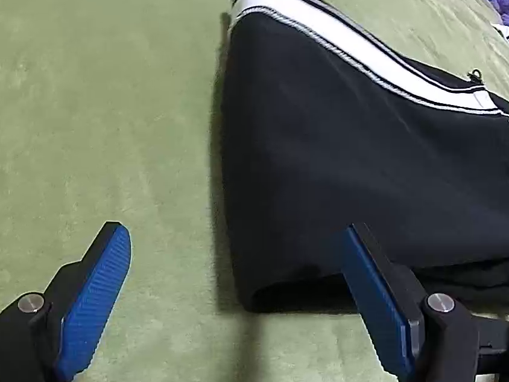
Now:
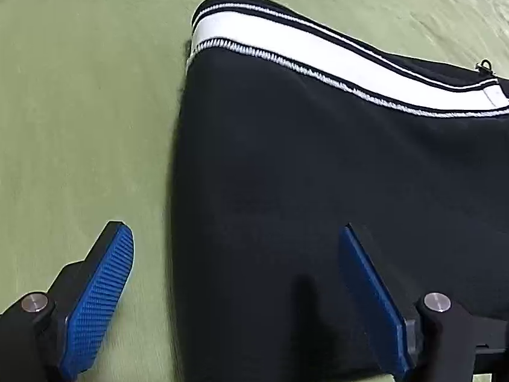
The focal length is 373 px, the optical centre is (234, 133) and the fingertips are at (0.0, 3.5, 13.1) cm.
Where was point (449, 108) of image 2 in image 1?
[445, 102]
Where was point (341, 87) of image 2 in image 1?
[358, 67]
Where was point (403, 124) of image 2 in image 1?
[406, 109]
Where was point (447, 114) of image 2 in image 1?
[443, 107]
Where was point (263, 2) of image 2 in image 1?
out of view
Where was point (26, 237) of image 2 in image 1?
[81, 147]
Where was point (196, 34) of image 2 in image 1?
[238, 5]
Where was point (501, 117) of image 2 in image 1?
[488, 116]
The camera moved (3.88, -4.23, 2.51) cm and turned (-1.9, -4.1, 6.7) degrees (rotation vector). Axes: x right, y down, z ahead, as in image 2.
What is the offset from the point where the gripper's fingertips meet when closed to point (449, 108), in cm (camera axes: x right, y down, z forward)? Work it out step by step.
Match in image 1: (445, 102)
Lens distortion: too large to triangulate
Estimated depth ≈ 27.1 cm
Right of the camera ≈ 17.8 cm
Down from the camera ≈ -2.1 cm
From the fingertips = (right, down, depth) − fingertips = (17.8, -2.1, 27.1) − (0.0, 3.5, 13.1) = (17.8, -5.6, 14.0) cm
Between the fingers? no
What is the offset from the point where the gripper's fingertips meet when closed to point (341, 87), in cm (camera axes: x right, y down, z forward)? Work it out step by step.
Match in image 1: (358, 67)
Lens distortion: too large to triangulate
Estimated depth ≈ 24.7 cm
Right of the camera ≈ 7.3 cm
Down from the camera ≈ -3.2 cm
From the fingertips = (right, down, depth) − fingertips = (7.3, -3.2, 24.7) − (0.0, 3.5, 13.1) = (7.3, -6.7, 11.6) cm
Between the fingers? no
